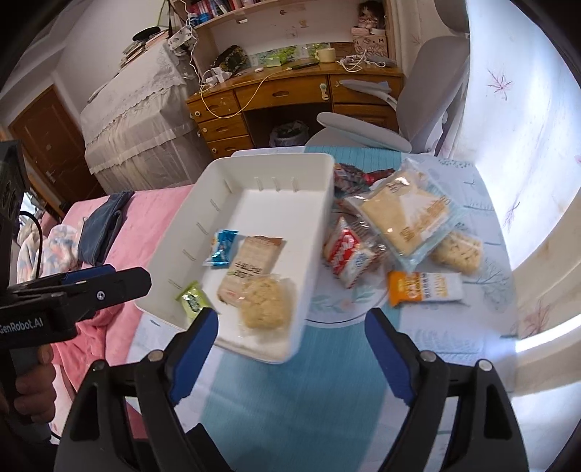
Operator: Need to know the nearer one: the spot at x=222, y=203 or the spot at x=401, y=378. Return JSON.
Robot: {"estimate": "spot at x=401, y=378"}
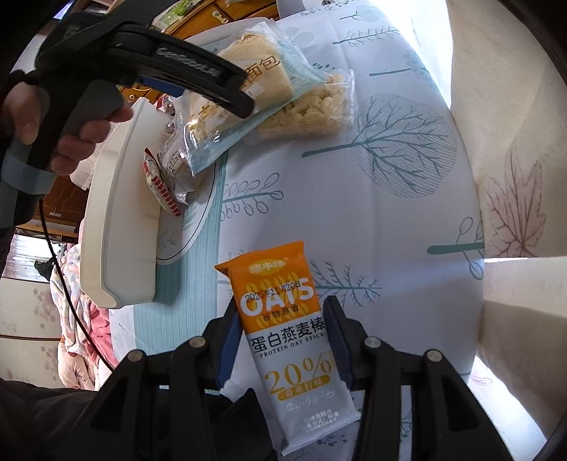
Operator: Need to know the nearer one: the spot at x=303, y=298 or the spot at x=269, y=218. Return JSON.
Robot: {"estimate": "spot at x=303, y=298"}
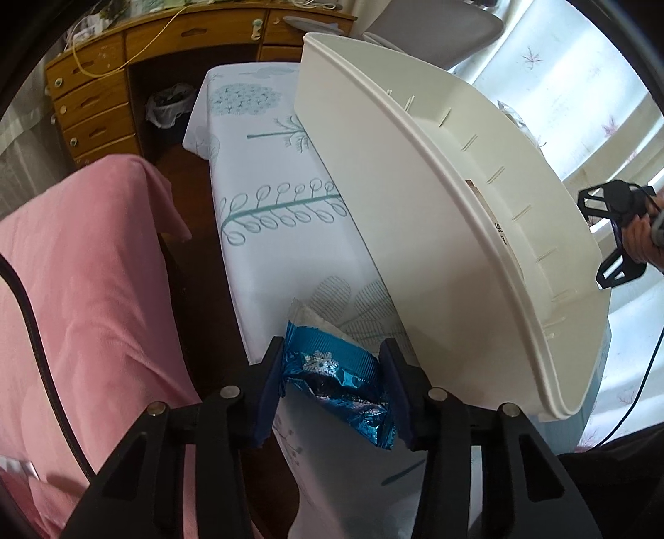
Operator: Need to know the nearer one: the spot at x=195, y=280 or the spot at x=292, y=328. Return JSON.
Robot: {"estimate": "spot at x=292, y=328"}
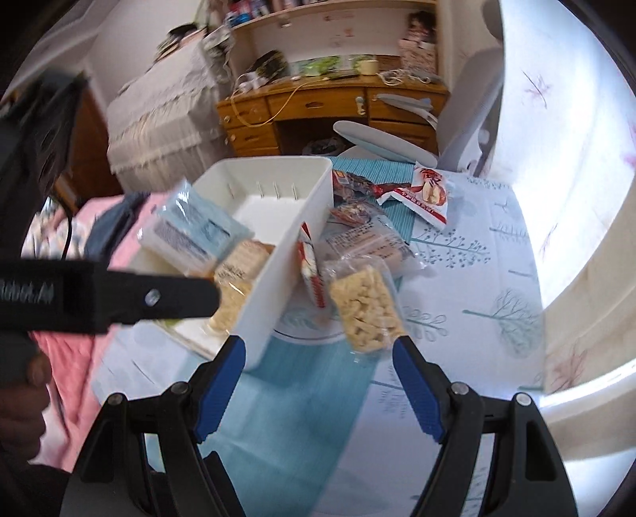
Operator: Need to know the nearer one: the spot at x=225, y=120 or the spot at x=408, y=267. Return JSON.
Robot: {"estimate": "spot at x=408, y=267"}
